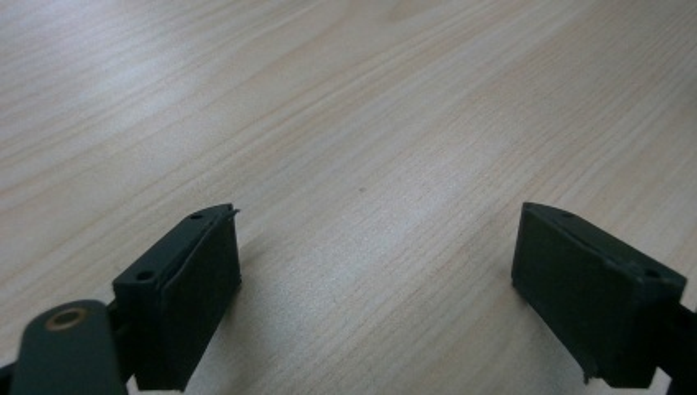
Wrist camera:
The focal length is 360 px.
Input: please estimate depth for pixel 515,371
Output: From the lens, pixel 515,371 is about 0.091 meters away.
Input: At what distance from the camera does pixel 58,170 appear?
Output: Pixel 58,170 is at a depth of 0.120 meters.
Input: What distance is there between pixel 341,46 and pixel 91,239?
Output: The segment joining pixel 341,46 and pixel 91,239 has a length of 0.116 meters.
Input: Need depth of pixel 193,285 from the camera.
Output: The estimated depth of pixel 193,285 from the camera is 0.064 meters.
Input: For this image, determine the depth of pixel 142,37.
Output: The z-distance from the camera to pixel 142,37 is 0.153 meters.
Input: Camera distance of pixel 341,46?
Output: Pixel 341,46 sits 0.151 meters from the camera.
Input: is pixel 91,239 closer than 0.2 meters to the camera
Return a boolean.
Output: true
